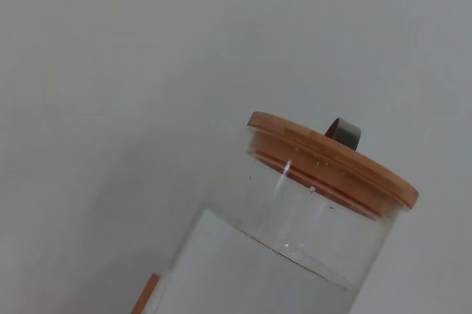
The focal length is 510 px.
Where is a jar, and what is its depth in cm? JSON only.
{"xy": [280, 246], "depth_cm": 36.7}
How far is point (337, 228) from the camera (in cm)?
37.1
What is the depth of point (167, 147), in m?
0.51
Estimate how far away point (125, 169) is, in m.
0.49
